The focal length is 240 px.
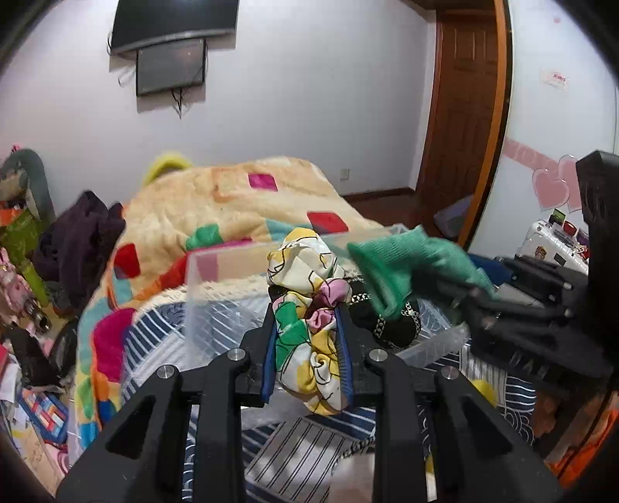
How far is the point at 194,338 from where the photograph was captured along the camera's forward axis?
0.149 metres

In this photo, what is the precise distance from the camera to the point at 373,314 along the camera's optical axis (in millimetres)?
204

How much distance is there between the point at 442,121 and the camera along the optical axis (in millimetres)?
1650

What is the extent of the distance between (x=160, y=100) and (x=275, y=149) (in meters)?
0.820

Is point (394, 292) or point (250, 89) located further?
point (250, 89)

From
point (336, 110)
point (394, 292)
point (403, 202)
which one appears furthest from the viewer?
point (403, 202)

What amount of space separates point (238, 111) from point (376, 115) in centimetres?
108.1

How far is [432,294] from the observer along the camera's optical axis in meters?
0.136

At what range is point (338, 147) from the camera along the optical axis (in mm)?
1669

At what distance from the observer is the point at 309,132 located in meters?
1.492

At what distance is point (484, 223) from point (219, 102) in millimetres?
1666

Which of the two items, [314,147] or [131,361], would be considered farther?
[314,147]

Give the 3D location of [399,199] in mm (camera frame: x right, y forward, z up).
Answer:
(863, 2171, 493)

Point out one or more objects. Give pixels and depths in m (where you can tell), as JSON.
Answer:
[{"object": "floral scrunchie", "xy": [309, 309], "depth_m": 0.107}, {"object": "bed", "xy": [217, 201], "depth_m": 0.601}, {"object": "clear plastic bin", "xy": [217, 293]}]

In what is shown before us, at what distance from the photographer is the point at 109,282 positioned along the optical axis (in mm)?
409

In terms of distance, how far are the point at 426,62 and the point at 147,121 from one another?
90.54 inches

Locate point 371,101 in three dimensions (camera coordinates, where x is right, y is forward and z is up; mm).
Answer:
(479, 1546, 1156)

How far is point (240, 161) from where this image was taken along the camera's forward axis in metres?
1.389
